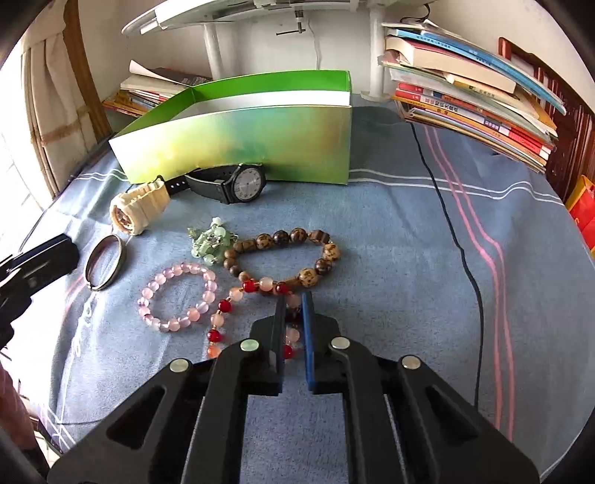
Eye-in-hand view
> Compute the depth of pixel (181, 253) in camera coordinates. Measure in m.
Estimated at 0.161m.
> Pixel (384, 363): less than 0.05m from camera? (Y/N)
N.
